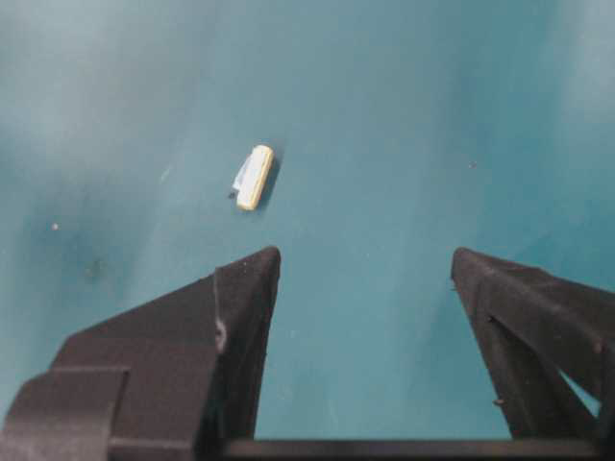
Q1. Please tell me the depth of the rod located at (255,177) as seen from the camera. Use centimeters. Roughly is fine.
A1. 22

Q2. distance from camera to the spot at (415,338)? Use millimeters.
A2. 226

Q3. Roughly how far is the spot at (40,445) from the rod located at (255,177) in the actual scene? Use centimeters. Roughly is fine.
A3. 16

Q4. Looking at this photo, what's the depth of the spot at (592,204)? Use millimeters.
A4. 236

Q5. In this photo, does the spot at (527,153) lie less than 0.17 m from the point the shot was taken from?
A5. No.

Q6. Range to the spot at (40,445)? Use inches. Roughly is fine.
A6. 3

